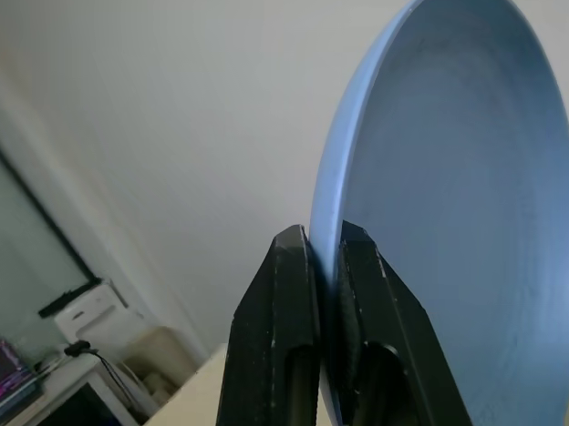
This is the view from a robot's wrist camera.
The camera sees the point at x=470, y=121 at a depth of 15.7 cm.
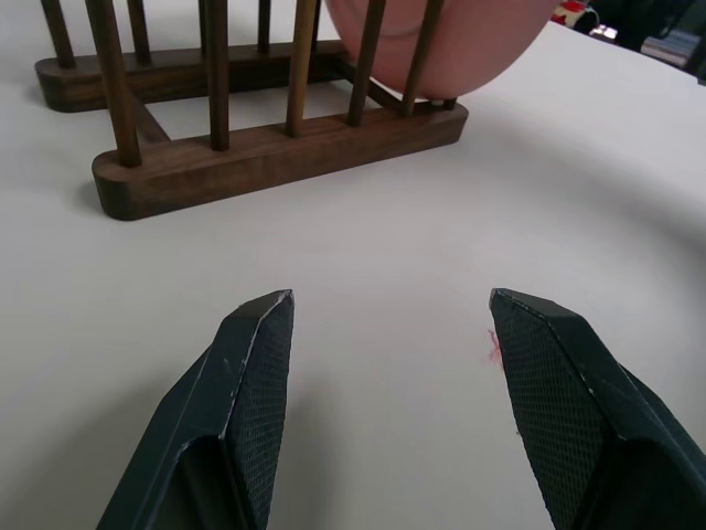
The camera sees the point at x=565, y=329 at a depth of 7.6 cm.
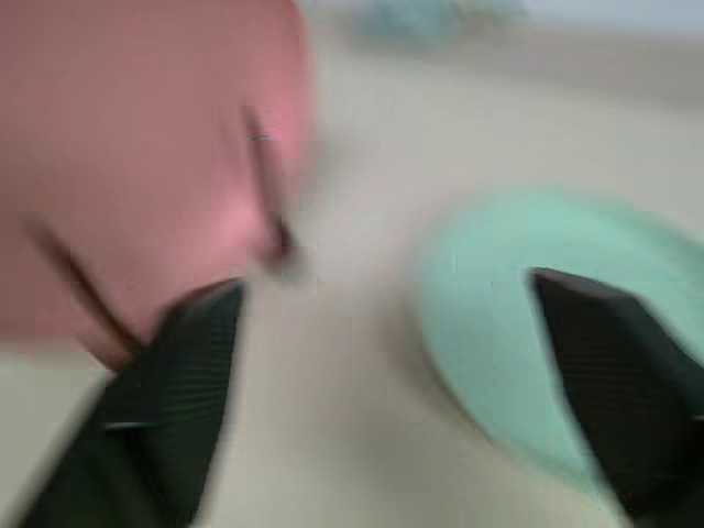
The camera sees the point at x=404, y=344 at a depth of 24.1 cm.
